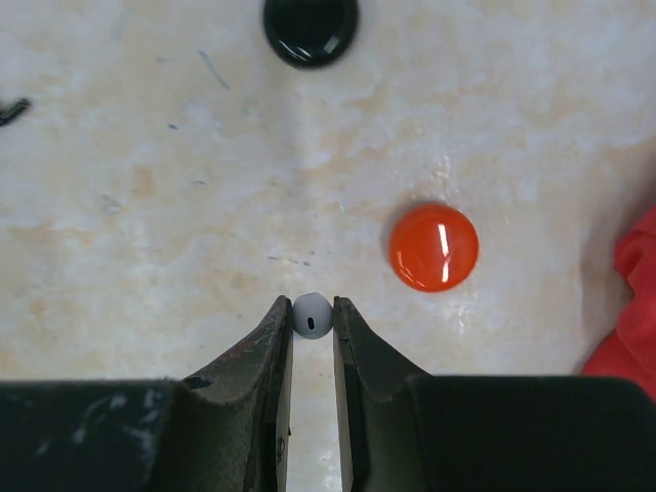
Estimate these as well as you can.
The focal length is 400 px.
[request] how far is it point (413, 340) to point (356, 231)
In cm, please.
[reply] 7.8 centimetres
[request] I want the one farther from the camera, point (205, 473) or point (356, 231).
[reply] point (356, 231)
[request] depth from camera for point (197, 39)
In cm, please.
[reply] 21.5 centimetres
[request] What depth would a depth sensor at the camera report for point (555, 127)? In cm, please.
[reply] 21.6 centimetres
[request] Does point (624, 150) appear closer to the camera than point (311, 409) in this picture?
[reply] yes
